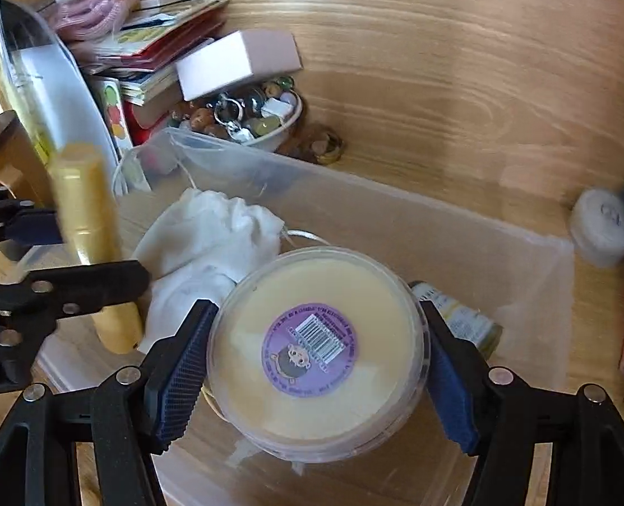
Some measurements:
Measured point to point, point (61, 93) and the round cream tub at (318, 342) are 307 mm apart.
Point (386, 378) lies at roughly 88 mm from the camera.
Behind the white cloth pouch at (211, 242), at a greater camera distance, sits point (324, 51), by 70 mm.
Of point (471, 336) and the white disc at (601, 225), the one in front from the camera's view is point (471, 336).
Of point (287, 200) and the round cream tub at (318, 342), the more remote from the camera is point (287, 200).
